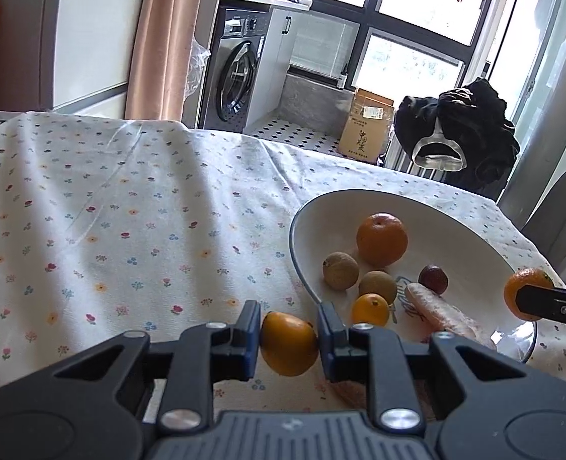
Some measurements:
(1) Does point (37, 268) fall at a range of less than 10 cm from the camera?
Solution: No
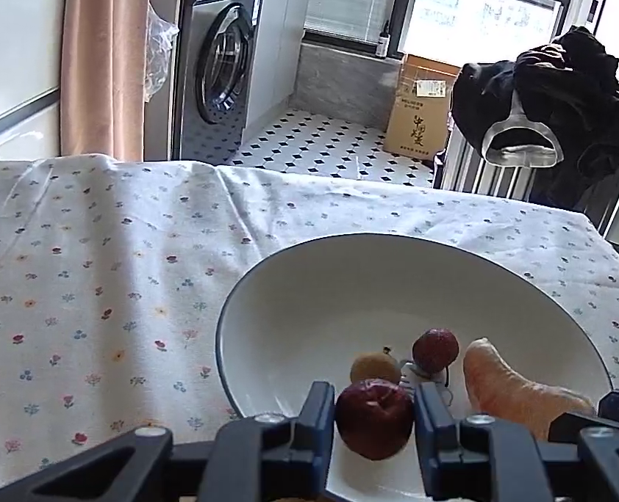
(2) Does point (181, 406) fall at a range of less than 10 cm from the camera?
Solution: No
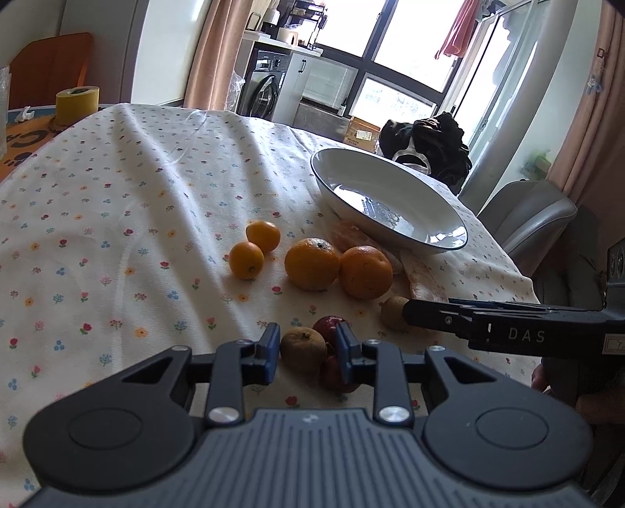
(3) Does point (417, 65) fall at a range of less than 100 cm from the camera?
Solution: No
